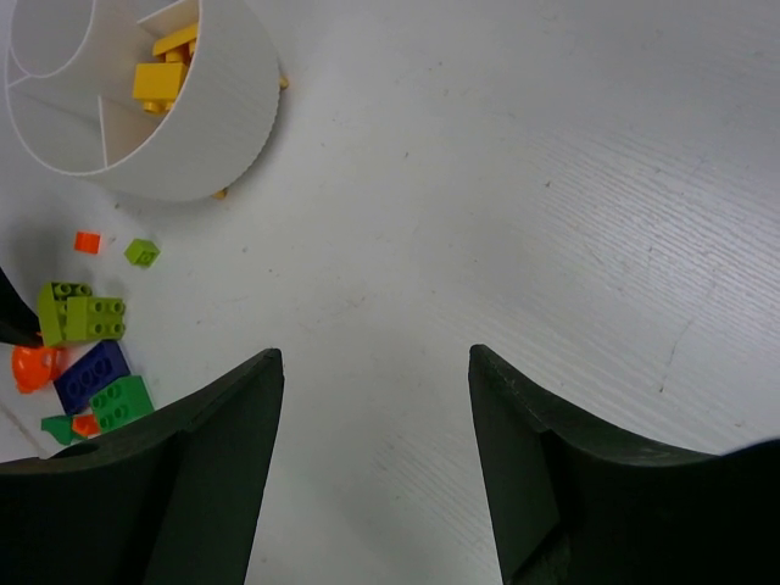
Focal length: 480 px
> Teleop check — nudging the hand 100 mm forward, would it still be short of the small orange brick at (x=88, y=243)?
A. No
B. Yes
B
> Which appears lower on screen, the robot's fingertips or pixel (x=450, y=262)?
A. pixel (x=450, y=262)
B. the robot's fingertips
B
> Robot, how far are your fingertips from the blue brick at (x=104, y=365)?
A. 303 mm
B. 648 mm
A
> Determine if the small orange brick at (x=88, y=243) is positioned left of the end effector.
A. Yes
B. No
A
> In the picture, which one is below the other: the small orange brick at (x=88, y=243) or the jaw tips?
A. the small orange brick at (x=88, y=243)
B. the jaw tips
B
